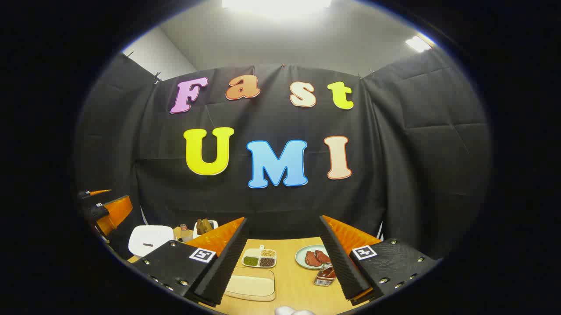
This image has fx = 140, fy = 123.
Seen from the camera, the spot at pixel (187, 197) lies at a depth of 29 inches.
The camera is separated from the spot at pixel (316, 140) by 35 inches.
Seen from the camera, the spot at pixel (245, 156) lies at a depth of 32 inches.
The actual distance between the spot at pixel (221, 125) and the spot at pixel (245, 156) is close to 11 inches.
